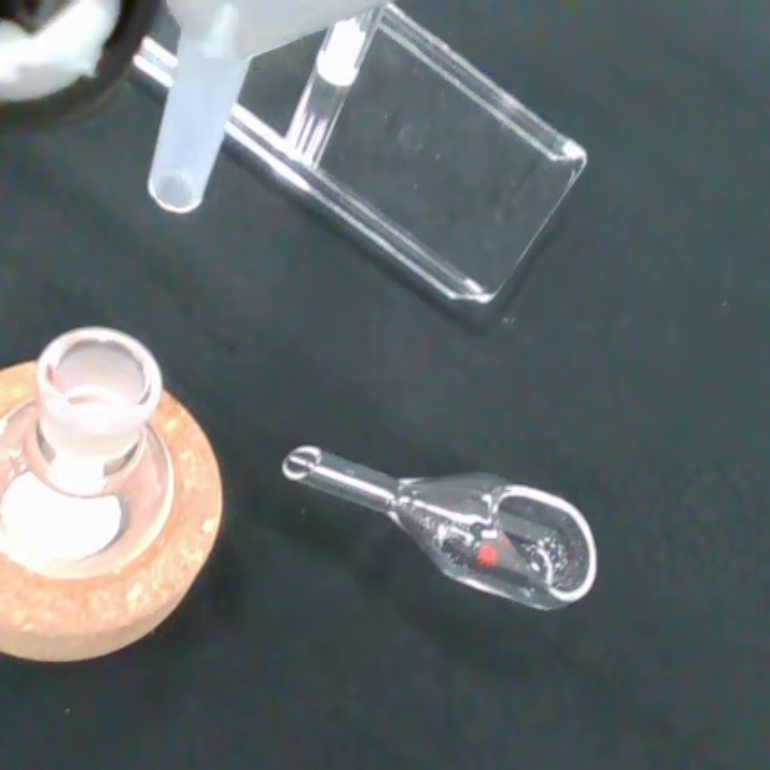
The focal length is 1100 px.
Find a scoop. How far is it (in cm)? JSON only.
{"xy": [469, 525], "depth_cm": 35.8}
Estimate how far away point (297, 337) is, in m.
0.377
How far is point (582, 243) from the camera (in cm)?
44.4
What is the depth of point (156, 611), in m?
0.300
